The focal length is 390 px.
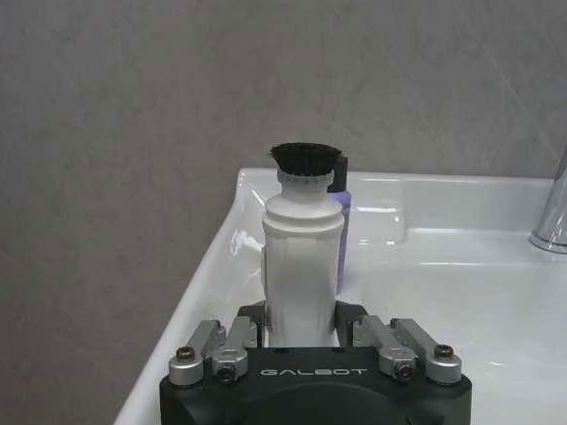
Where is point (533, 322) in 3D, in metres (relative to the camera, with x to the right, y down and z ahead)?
(0.280, 0.124, 0.428)

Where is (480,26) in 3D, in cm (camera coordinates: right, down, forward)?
(23.2, -22.0, 46.3)

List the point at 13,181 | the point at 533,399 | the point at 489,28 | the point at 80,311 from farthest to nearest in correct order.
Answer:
the point at 80,311 > the point at 13,181 > the point at 489,28 > the point at 533,399

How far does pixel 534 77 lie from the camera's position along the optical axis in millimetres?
479

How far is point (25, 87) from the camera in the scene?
1.641ft

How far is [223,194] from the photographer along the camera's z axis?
53.7 cm

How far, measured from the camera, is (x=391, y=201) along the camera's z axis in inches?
19.50

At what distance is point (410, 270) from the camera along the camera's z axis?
0.42 meters

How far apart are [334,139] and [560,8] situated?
0.972 feet

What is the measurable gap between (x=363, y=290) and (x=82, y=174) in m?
0.41

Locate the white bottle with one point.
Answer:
[301,264]

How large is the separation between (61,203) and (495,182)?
59.6 centimetres

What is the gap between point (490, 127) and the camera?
1.635 feet

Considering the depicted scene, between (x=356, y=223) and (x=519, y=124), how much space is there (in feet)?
0.81

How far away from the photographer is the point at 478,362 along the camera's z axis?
414 mm

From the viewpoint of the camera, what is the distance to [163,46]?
18.86 inches

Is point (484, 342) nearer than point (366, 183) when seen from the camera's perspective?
Yes

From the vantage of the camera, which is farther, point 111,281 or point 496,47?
point 111,281
